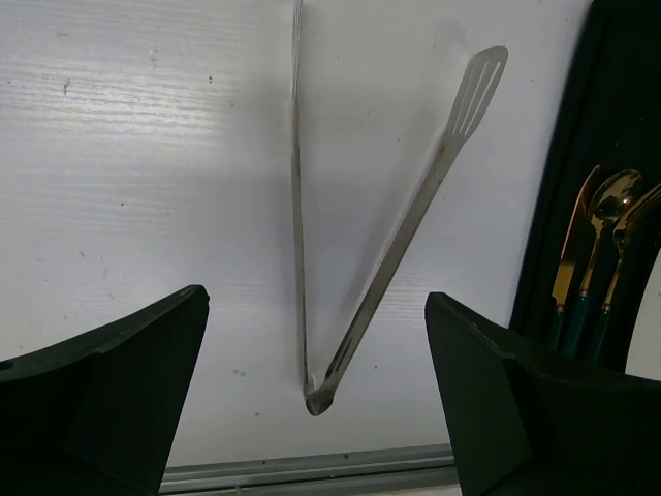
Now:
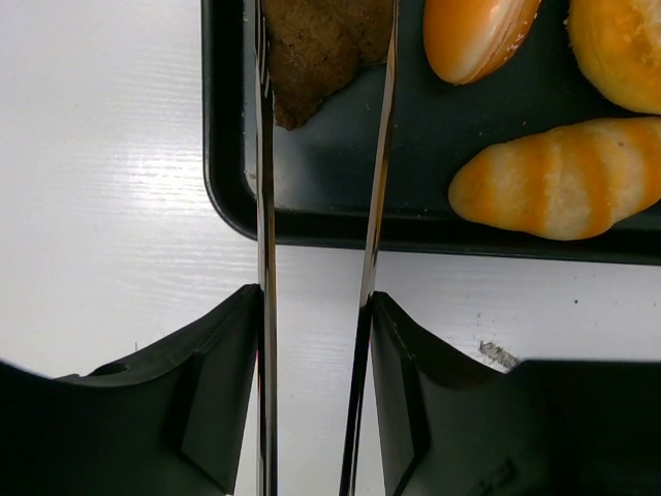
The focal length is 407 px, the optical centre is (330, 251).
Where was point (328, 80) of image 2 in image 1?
out of view
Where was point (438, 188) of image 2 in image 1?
out of view
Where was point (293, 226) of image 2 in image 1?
out of view
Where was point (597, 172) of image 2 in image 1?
out of view
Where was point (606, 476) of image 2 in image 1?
on the gripper
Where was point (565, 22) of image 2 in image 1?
out of view
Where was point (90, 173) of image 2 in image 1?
out of view
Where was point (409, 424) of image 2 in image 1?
on the gripper
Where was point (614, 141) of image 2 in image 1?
out of view
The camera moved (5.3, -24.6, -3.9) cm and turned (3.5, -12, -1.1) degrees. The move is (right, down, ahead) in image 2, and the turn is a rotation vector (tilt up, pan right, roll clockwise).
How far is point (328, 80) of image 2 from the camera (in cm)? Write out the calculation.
In image 1: out of view, so can't triangulate
Depth by eye ≈ 20.0 cm
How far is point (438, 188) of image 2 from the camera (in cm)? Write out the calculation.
In image 1: out of view, so can't triangulate
Depth by eye ≈ 23.9 cm
